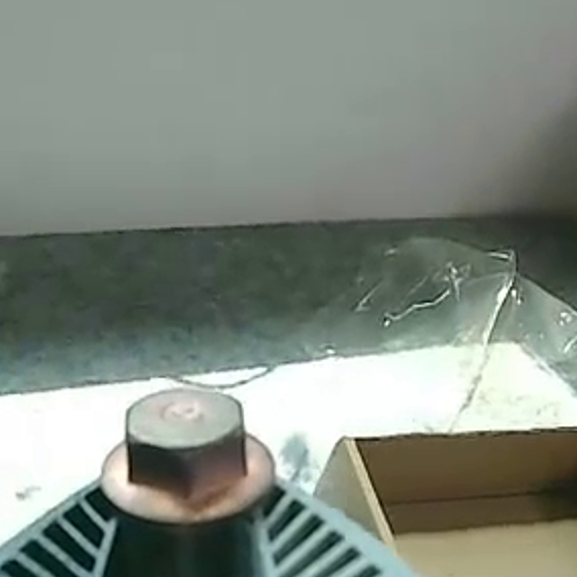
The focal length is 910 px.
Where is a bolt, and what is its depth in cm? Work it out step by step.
Location: (185, 437)
Opposite edges: (126, 444), (244, 444)
Apparent span = 244 - 126 = 118 px
Real span ≈ 1.4 cm
Distance = focal length · real span / apparent span = 910 · 1.4 / 118 = 10.8 cm
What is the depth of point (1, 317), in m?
0.472
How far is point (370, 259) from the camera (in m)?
0.582
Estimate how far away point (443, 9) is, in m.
0.516
